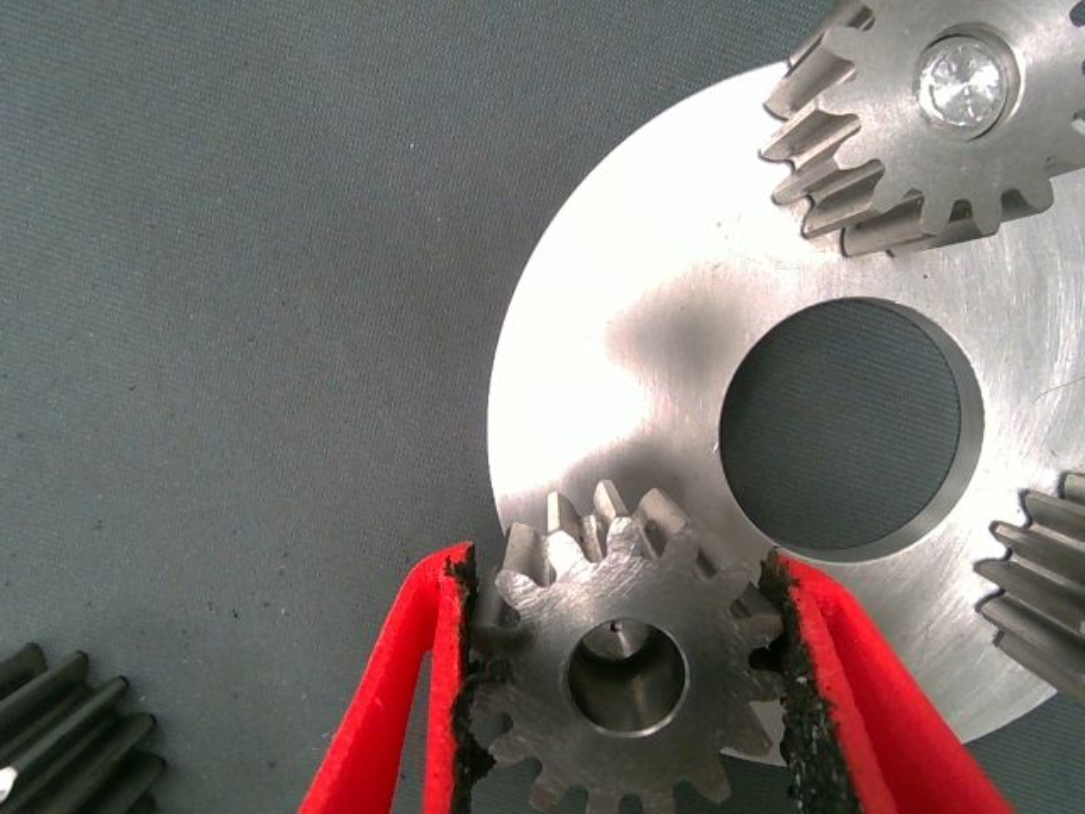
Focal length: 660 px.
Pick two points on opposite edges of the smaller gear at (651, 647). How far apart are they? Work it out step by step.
Actual size: about 3.2 cm
Endpoints: (489, 647), (755, 647)
Apparent size = 755 - 489 = 266 px
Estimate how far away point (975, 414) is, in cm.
12.7
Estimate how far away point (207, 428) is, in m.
0.129
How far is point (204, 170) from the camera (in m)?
0.124
